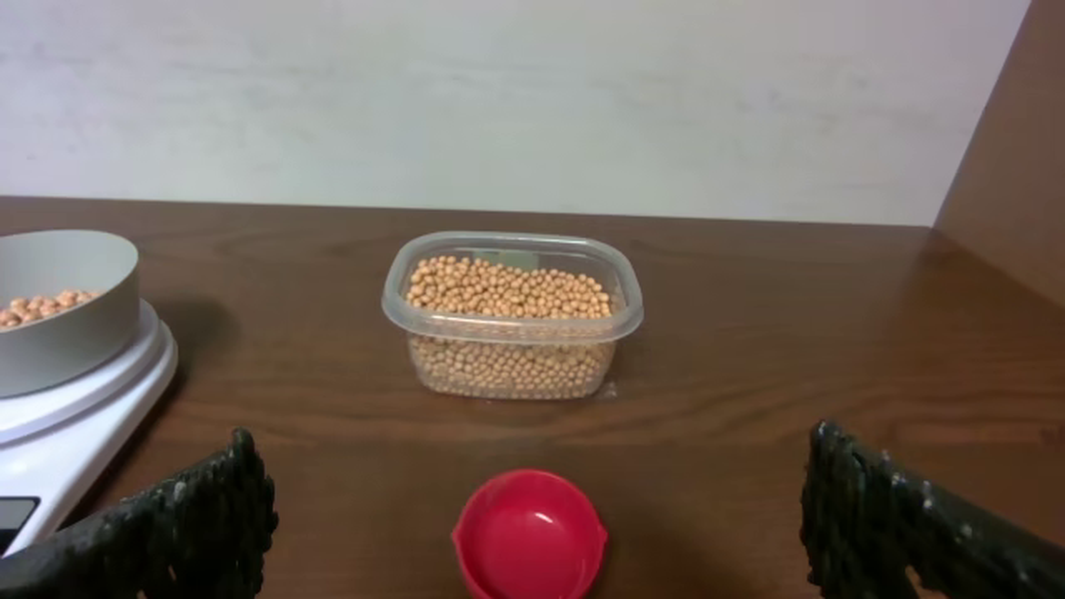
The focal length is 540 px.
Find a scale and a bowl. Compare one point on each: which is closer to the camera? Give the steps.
Scale: pixel (69, 423), depth ~ 28.6 cm
Bowl: pixel (530, 533), depth ~ 25.2 cm
Comparison: 25.2 < 28.6
Closer to the camera: bowl
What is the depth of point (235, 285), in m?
0.461
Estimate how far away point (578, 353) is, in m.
0.325
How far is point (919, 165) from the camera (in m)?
0.632
